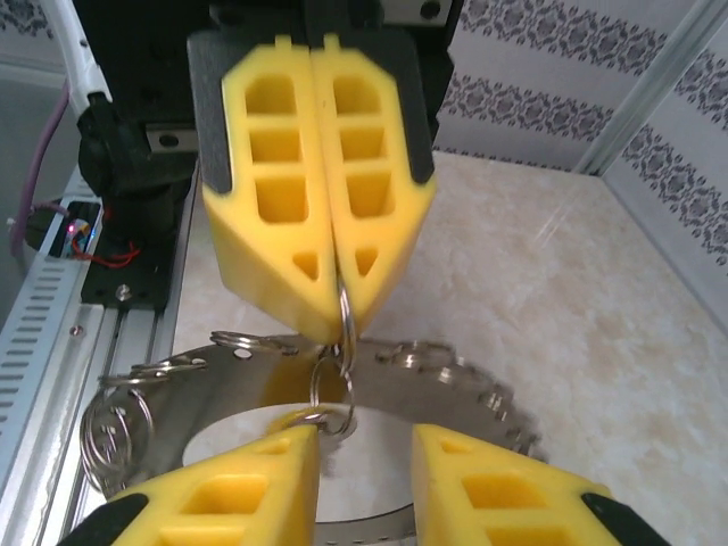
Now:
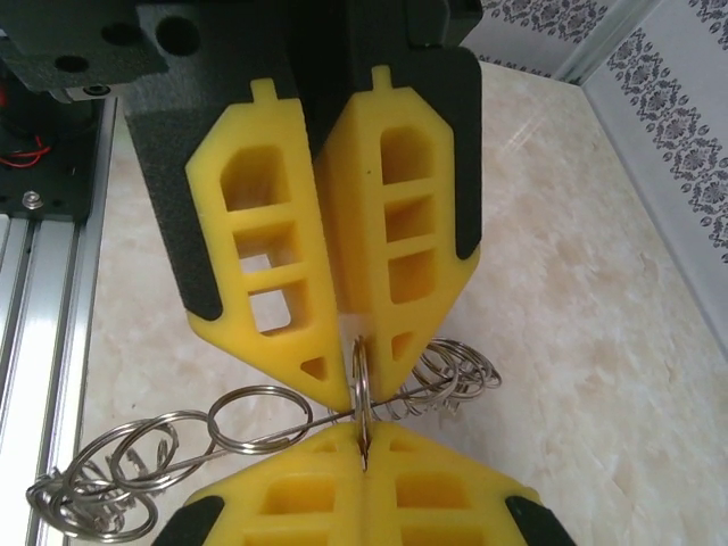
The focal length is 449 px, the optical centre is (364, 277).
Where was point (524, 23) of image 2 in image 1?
[539, 128]
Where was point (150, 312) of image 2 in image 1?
hidden
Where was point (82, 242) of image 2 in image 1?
[160, 328]
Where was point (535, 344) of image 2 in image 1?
[584, 417]
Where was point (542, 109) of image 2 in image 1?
[565, 199]
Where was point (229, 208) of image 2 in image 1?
moved
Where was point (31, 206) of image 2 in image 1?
[122, 297]
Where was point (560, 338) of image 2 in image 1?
[610, 411]
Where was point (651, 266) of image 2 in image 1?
[699, 339]
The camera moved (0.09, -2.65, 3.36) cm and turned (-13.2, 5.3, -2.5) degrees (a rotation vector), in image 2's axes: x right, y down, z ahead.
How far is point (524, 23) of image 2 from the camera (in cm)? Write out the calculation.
Match in image 1: (539, 128)
Lens distortion: small
With the camera's turn undone = (539, 128) rotated by (13.2, -5.3, 2.5) degrees = (518, 17)
Shift in x = 518 - 524 = -6 px, too small to triangulate
Depth by eye ≈ 73.2 cm
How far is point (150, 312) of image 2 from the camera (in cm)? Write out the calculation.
Match in image 1: hidden, so can't triangulate
Depth by eye ≈ 33.5 cm
